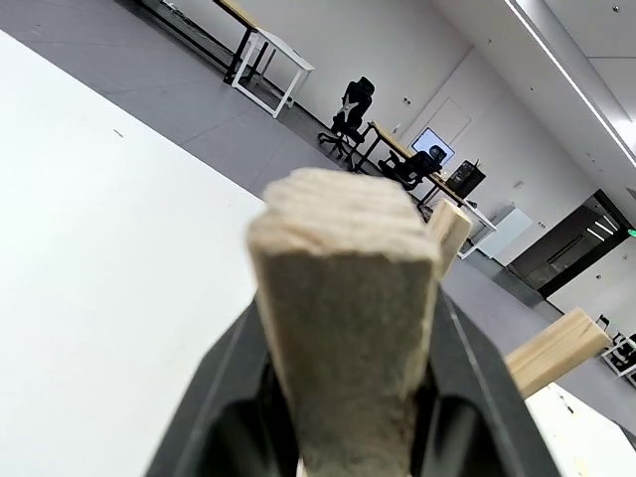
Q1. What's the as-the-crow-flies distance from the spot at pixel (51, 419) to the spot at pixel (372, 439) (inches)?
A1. 9.4 inches

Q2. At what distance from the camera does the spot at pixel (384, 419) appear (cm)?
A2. 6.1 centimetres

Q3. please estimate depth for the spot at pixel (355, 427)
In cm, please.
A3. 6.2 centimetres

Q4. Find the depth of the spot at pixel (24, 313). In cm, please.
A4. 22.2 centimetres

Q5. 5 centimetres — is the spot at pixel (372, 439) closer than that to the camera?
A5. no

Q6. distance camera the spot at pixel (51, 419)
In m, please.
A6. 0.191 metres

